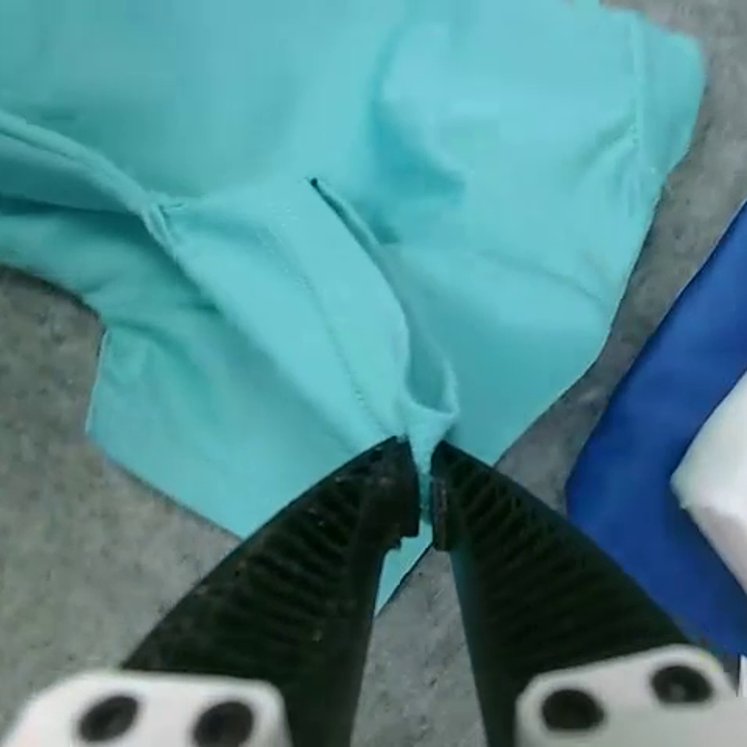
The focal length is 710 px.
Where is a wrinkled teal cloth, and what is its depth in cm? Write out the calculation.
Location: (254, 159)
Edge pixels: (21, 267), (629, 267)
Apparent span = 629 - 21 = 608 px
Real span ≈ 18.3 cm
Depth = focal length * real span / apparent span = 710 * 18.3 / 608 = 21.4 cm
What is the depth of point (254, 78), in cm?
21.6
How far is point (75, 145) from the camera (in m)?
0.193
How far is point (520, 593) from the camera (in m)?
0.096
